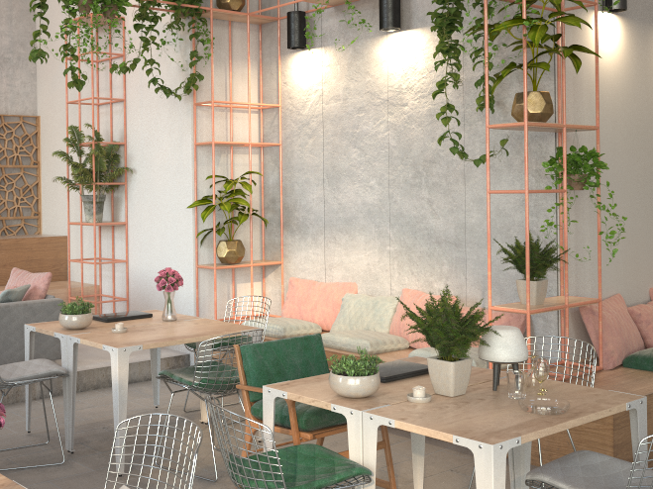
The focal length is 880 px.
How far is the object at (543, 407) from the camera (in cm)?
390.9
